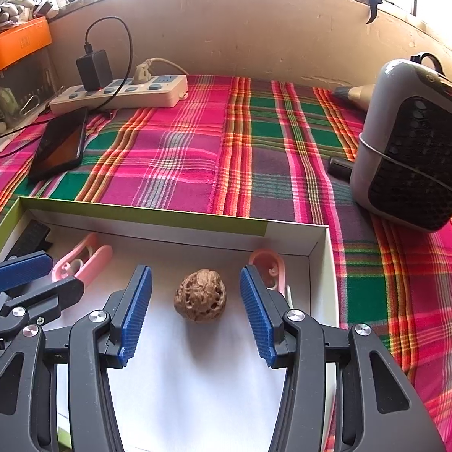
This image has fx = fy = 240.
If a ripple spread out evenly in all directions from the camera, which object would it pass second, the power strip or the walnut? The power strip
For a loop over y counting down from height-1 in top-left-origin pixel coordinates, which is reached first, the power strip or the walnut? The walnut
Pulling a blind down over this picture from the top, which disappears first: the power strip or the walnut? The power strip
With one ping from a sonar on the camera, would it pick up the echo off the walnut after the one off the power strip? No
